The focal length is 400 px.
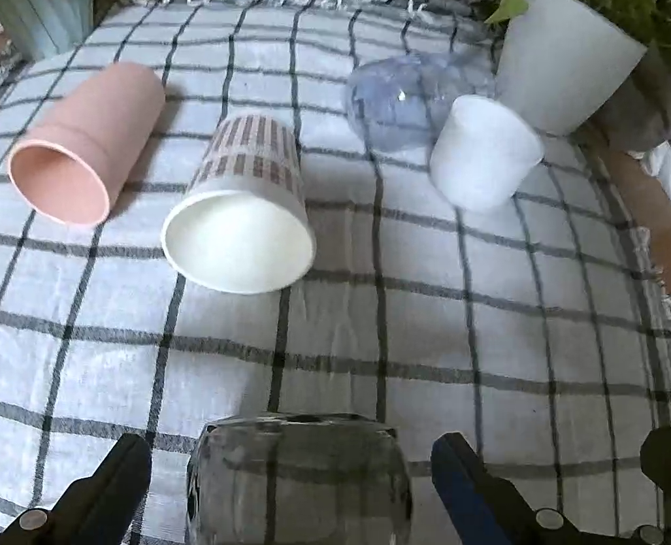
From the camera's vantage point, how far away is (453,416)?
203 millimetres

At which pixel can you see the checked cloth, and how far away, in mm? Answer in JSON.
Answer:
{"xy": [34, 383], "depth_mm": 166}

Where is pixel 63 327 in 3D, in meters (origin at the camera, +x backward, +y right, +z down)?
(-0.186, -0.152, 0.026)

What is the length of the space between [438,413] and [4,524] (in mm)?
247

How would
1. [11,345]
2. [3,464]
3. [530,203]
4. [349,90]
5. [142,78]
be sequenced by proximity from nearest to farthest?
[3,464]
[11,345]
[142,78]
[349,90]
[530,203]

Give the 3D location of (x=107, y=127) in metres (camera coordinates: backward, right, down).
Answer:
(-0.195, -0.128, -0.090)

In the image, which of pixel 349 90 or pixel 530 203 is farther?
pixel 530 203

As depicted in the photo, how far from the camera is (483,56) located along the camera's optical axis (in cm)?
43.6

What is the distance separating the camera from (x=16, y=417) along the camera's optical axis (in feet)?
0.51

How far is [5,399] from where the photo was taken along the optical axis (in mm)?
157

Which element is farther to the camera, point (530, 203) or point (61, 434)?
point (530, 203)

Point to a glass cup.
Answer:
(299, 508)

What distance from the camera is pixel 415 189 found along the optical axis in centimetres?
28.2

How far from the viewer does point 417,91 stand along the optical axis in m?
0.26

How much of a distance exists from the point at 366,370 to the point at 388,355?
0.02 m

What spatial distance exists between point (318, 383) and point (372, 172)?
0.16 metres

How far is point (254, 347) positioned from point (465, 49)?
1.489ft

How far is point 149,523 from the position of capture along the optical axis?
14.6 cm

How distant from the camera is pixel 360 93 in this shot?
0.878 ft
